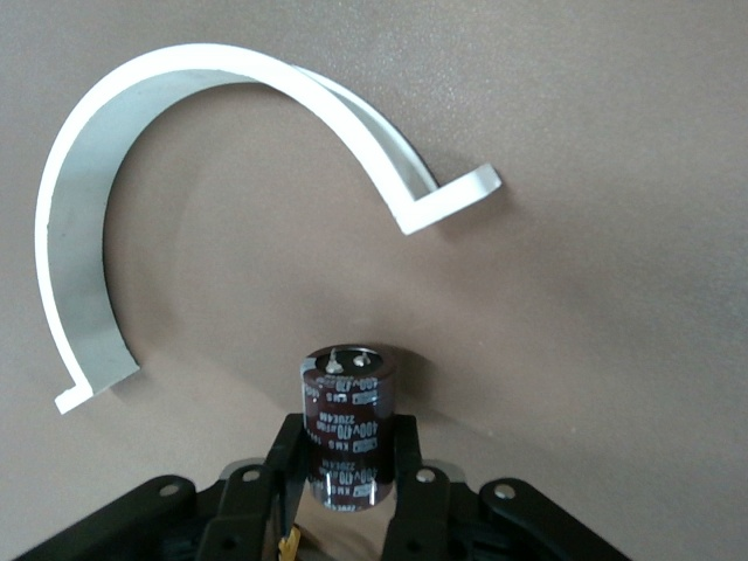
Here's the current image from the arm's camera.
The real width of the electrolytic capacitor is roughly 27 millimeters.
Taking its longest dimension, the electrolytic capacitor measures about 52 millimeters.
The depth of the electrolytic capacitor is 134 millimeters.
